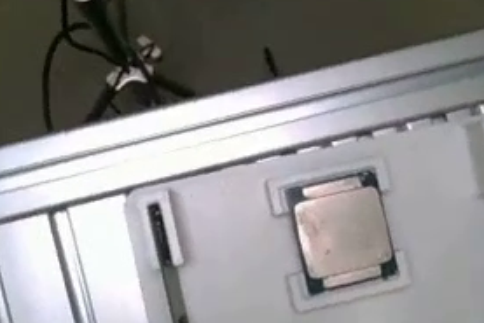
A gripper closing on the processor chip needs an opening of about 1.7 inches.
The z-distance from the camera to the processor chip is 12.9 inches.
